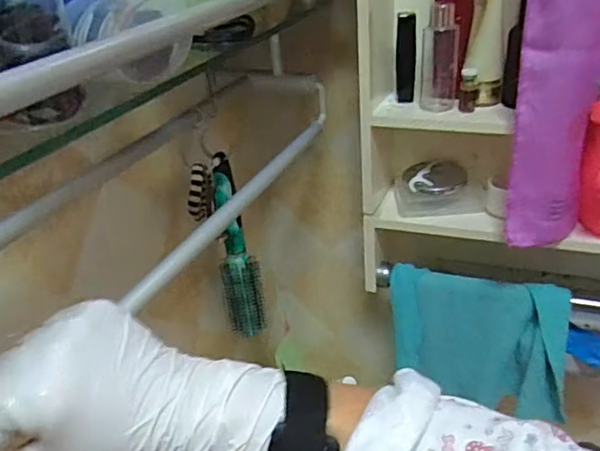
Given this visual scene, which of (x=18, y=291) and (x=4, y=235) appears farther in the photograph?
(x=18, y=291)

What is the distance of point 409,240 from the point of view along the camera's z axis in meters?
0.744

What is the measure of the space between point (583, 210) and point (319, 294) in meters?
0.384

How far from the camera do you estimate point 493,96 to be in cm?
55.6

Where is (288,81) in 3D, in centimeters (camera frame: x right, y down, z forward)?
(-1.2, -14.8, 60.0)

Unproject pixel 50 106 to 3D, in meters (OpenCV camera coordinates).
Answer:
(-0.118, -0.056, 0.275)

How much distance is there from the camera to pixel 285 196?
0.755 m

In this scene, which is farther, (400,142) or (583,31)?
(400,142)

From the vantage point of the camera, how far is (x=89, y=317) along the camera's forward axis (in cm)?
28.1

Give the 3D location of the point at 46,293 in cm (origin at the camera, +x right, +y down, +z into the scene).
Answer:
(-18.9, 5.1, 42.4)

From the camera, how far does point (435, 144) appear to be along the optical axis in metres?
0.636

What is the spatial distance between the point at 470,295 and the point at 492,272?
0.098m

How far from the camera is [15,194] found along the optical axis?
1.300 feet

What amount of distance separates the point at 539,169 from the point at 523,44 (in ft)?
0.344

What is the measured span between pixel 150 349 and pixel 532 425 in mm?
206

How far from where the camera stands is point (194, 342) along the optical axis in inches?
25.17

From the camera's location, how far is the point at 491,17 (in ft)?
1.666

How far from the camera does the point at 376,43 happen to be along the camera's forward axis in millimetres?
574

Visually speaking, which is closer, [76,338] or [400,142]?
[76,338]

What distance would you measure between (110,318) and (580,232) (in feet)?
1.487

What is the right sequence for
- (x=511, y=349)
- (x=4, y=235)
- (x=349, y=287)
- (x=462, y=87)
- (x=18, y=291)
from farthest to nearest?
(x=349, y=287) > (x=511, y=349) > (x=462, y=87) > (x=18, y=291) > (x=4, y=235)

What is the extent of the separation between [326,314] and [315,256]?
100 mm

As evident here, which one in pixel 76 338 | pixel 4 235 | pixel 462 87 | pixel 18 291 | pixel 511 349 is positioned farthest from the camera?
pixel 511 349
